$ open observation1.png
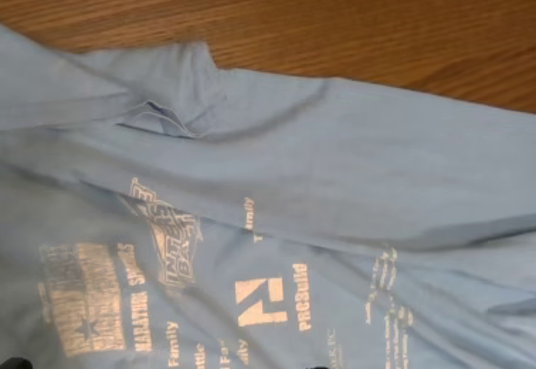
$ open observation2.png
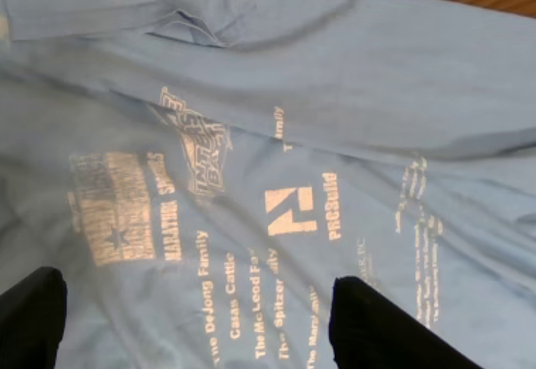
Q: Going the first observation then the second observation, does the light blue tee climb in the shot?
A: yes
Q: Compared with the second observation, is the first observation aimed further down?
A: no
